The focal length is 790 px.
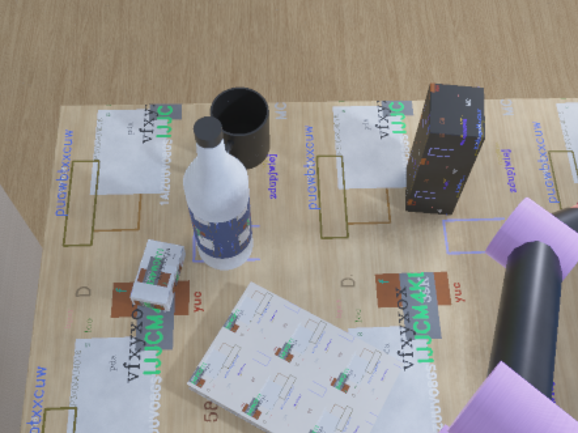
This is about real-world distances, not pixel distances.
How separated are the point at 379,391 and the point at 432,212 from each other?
0.28m

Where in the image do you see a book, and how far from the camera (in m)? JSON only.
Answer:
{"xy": [297, 378], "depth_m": 0.995}

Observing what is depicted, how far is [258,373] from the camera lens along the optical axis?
998mm

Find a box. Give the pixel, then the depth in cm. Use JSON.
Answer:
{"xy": [157, 275], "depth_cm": 104.9}

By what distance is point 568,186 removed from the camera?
1.15 metres

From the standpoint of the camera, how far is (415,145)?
1.07m

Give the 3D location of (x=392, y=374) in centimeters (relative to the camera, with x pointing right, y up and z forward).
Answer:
(13.2, -20.0, 99.7)

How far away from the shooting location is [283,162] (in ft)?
3.80

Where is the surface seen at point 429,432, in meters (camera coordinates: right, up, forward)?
(0.177, -0.271, 0.990)

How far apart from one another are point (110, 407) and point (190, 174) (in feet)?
1.05

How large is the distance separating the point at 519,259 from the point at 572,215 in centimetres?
10.2

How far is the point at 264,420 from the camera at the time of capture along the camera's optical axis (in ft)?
3.19

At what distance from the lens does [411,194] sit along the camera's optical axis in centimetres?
107.6

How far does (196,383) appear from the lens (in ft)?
3.25

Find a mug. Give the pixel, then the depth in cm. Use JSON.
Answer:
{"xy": [241, 119], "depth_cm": 117.4}

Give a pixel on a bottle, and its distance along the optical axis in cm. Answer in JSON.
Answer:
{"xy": [219, 199], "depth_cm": 90.8}

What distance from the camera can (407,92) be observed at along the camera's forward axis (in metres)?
2.26
